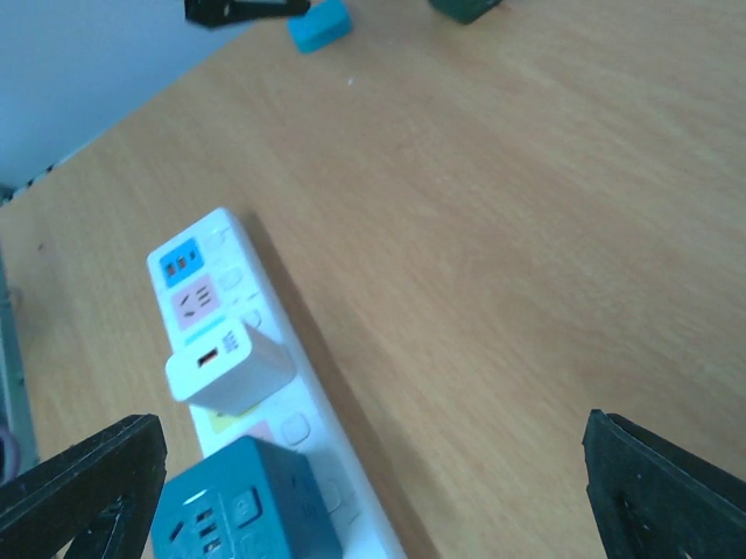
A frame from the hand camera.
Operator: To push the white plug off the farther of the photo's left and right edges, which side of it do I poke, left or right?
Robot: Left.
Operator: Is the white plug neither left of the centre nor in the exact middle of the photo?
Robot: No.
